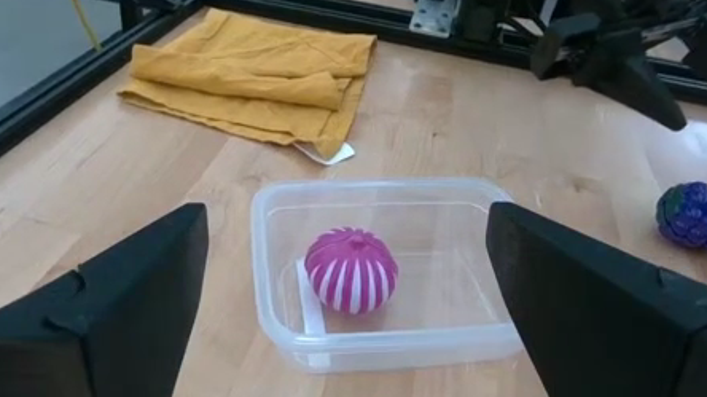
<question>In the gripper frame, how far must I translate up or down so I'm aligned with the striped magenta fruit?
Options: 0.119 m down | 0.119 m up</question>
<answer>0.119 m down</answer>
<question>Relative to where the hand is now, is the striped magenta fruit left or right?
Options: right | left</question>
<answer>right</answer>
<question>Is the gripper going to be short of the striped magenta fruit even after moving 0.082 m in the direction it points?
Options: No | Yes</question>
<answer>Yes</answer>
